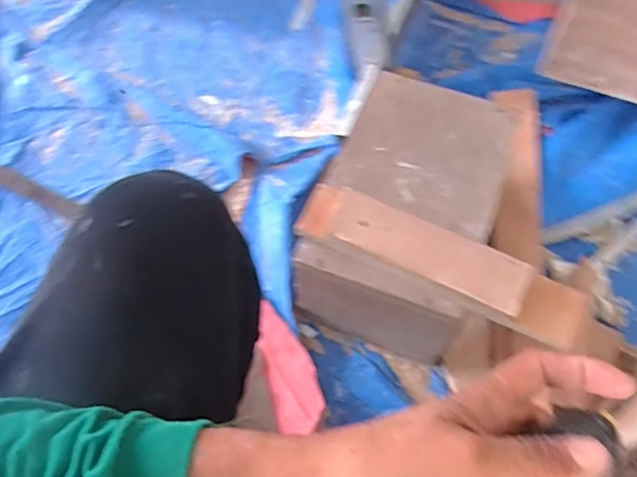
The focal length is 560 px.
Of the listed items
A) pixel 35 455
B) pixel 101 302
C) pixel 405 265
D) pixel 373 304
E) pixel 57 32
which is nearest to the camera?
pixel 35 455

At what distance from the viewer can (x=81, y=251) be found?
0.359m

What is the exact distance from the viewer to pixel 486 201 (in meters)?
0.678

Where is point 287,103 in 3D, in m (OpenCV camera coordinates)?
(-0.054, -0.234, 0.974)

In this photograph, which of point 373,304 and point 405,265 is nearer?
point 405,265

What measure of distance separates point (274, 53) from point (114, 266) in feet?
2.450

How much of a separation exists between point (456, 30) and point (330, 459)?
95.4cm

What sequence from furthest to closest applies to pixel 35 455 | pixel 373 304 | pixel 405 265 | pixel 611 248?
1. pixel 611 248
2. pixel 373 304
3. pixel 405 265
4. pixel 35 455

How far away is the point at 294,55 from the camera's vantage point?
101.3cm

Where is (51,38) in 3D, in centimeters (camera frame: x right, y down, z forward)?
(-49.8, -37.3, 104.9)

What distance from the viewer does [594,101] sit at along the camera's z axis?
3.044ft

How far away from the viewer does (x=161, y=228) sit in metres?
0.365

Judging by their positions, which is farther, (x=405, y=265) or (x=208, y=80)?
(x=208, y=80)

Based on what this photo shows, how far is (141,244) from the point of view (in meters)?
0.362

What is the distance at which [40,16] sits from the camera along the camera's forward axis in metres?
1.056

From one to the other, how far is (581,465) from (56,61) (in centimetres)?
104.3

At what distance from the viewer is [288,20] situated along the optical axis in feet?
3.456

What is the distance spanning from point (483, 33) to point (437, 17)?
90mm

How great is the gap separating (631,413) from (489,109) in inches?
15.09

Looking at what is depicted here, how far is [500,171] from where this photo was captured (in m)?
0.692

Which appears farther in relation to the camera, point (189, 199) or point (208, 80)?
point (208, 80)

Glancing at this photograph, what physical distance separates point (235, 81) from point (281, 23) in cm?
15.4

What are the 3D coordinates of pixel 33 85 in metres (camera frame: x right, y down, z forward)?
(-0.499, -0.268, 0.984)
